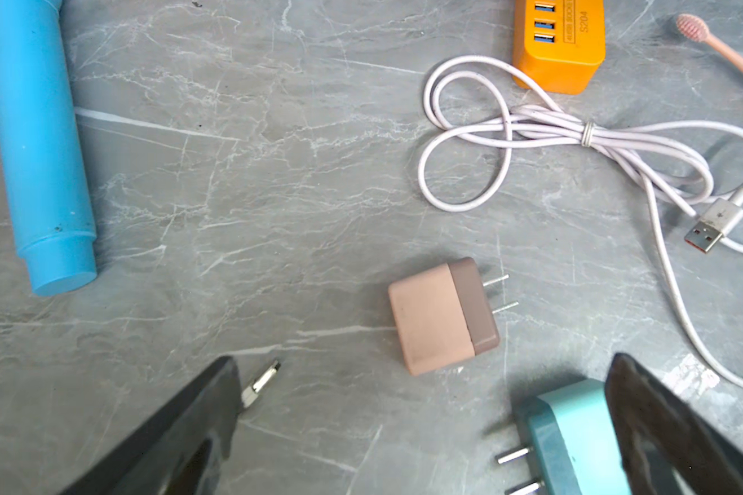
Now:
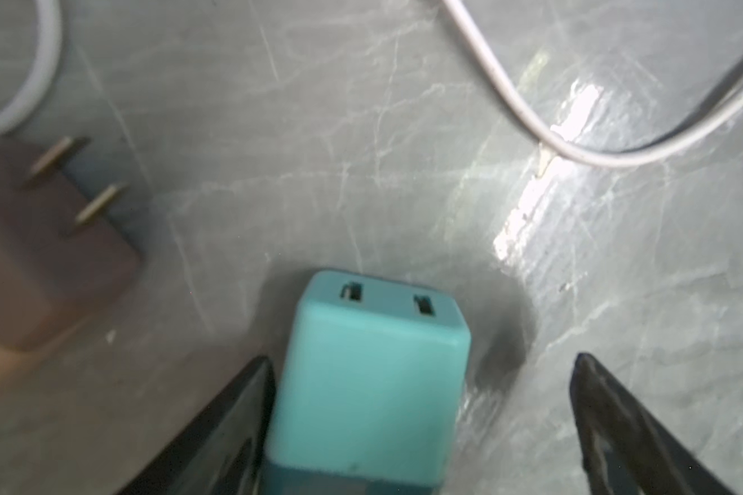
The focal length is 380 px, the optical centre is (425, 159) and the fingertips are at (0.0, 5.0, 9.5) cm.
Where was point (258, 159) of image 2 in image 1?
[555, 314]
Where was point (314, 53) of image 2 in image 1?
[593, 278]
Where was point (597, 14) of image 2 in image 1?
[741, 318]
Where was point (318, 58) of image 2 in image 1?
[594, 280]
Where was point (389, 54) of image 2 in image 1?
[628, 293]
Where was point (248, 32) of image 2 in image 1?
[567, 256]
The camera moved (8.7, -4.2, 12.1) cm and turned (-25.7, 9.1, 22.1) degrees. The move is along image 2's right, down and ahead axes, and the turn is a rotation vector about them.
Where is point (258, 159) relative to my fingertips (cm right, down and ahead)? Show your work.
Same point in image 1: (555, 314)
Lens distortion: small
Without the rotation = (555, 314) rotated by (25.7, -9.1, -22.1) degrees = (499, 94)
Disparity in x = 499 − 258 = 241 px
Pixels from centre = 499 − 425 = 74 px
Depth = (focal length × move right − pixels from centre × move ahead) ÷ disparity = (380 × 8.7 − 74 × 12.1) ÷ 241 = (3306 − 895.4) ÷ 241 = 2410.6 ÷ 241 = 10.0 cm
Right of the camera = (x − centre x) × depth ÷ focal length = (258 − 425) × 10.0 ÷ 380 = -4.4 cm
Down from the camera = (y − centre y) × depth ÷ focal length = (159 − 159) × 10.0 ÷ 380 = 0.0 cm
From the fingertips = (right, down, depth) − fingertips = (-4.4, 0.0, 10.0) − (0.0, 5.0, 9.5) = (-4.4, -5.0, 0.5) cm
Is that point where the fingertips would close? no
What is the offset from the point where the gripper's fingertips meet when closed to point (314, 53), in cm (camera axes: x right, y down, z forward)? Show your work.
Same point in image 1: (593, 278)
Lens distortion: small
Without the rotation = (593, 278) rotated by (25.7, -9.1, -22.1) degrees = (523, 49)
Disparity in x = 523 − 314 = 209 px
Pixels from centre = 523 − 425 = 98 px
Depth = (focal length × move right − pixels from centre × move ahead) ÷ disparity = (380 × 8.7 − 98 × 12.1) ÷ 209 = (3306 − 1185.8) ÷ 209 = 2120.2 ÷ 209 = 10.1 cm
Right of the camera ≈ -3.0 cm
Down from the camera ≈ -2.6 cm
From the fingertips = (right, down, depth) − fingertips = (-3.0, -2.6, 10.1) − (0.0, 5.0, 9.5) = (-3.0, -7.6, 0.6) cm
Is that point where the fingertips would close? no
